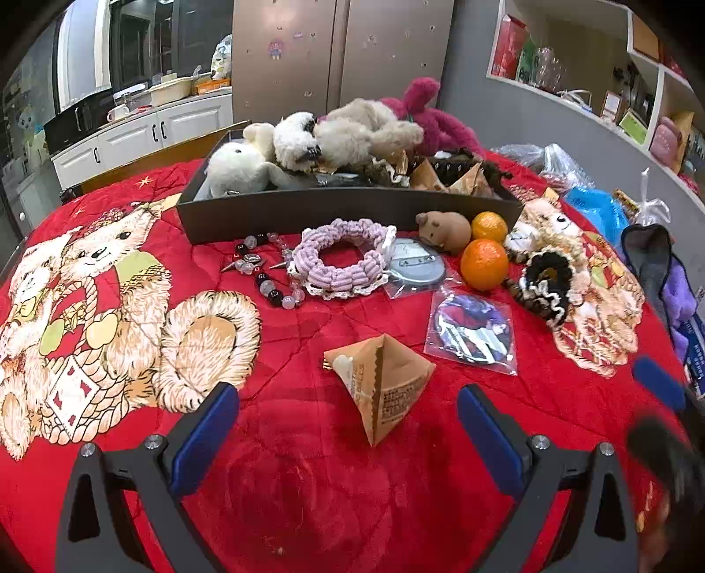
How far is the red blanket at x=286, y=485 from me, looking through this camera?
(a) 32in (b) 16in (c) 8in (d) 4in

d

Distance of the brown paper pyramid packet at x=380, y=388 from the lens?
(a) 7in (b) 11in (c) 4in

c

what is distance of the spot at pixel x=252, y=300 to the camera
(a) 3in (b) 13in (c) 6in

c

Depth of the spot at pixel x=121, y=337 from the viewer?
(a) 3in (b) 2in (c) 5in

c

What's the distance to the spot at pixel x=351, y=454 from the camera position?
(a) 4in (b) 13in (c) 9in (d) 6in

a

